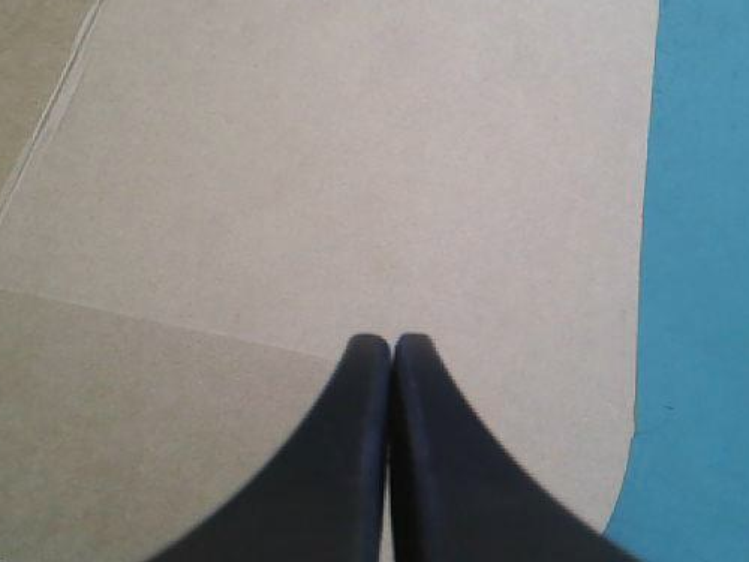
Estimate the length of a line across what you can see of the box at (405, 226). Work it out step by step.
Real size: about 28.4 cm
Endpoints: (10, 202), (639, 241)
Size in the image = sqrt((639 - 10)^2 + (241 - 202)^2) = 630 px
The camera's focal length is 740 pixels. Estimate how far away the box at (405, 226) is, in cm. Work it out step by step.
Distance = focal length * real size / size in the image = 740 * 28.4 / 630 = 33.4 cm
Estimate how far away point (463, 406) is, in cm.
9.5
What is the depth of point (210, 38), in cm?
37.6
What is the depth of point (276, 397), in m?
0.301
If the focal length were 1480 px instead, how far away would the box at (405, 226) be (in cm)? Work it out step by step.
Distance = focal length * real size / size in the image = 1480 * 28.4 / 630 = 66.7 cm
